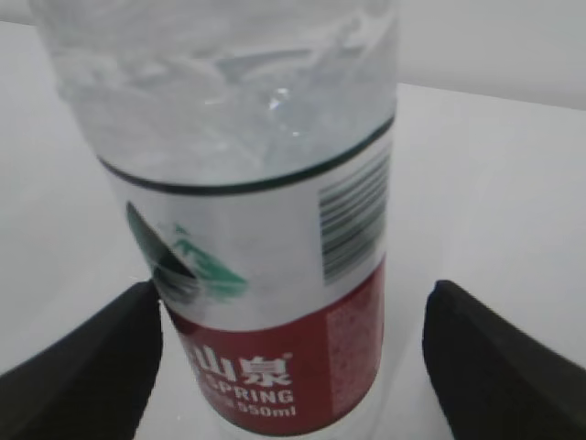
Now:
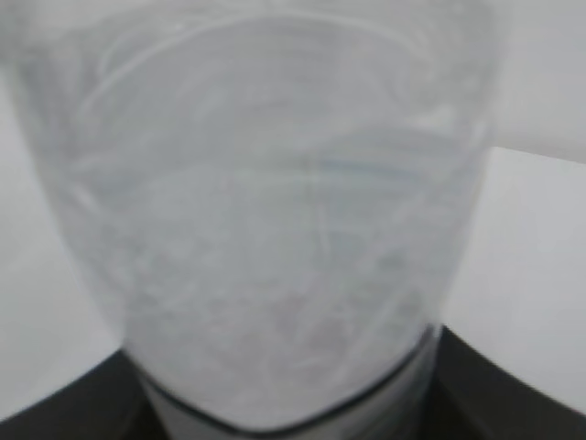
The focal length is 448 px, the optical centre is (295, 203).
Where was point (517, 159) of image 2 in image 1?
[468, 104]
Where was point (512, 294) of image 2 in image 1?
[462, 214]
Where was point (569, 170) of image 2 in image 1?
[512, 112]
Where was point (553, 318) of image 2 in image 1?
[496, 230]
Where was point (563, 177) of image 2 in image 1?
[507, 117]
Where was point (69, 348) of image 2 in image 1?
[69, 281]
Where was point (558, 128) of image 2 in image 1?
[503, 75]
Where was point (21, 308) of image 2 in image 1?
[16, 251]
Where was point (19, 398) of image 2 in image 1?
[28, 323]
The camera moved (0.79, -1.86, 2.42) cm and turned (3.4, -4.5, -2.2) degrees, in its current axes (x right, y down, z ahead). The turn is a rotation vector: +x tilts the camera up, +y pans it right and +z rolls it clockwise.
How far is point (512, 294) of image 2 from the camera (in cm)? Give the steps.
In image 1: (462, 214)
Lens distortion: small
Corrected for the turn = (462, 214) rotated by (-3.4, 4.5, 2.2) degrees = (503, 249)
Disparity in y = 249 − 294 = -45 px
Pixels from centre = 249 − 203 = 46 px
Depth = (focal length × move down − pixels from centre × move ahead) ÷ disparity = (448 × (-1.86) − 46 × 2.42) ÷ (-45) = (-833.28 − 111.32) ÷ (-45) = -944.6 ÷ (-45) = 21.0 cm
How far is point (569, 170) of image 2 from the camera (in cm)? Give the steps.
In image 1: (512, 112)
Lens distortion: small
Corrected for the turn = (512, 112) rotated by (-3.4, 4.5, 2.2) degrees = (558, 145)
Disparity in y = 145 − 170 = -25 px
Pixels from centre = 145 − 203 = -58 px
Depth = (focal length × move down − pixels from centre × move ahead) ÷ disparity = (448 × (-1.86) − (-58) × 2.42) ÷ (-25) = (-833.28 − (-140.36)) ÷ (-25) = -692.92 ÷ (-25) = 27.7 cm
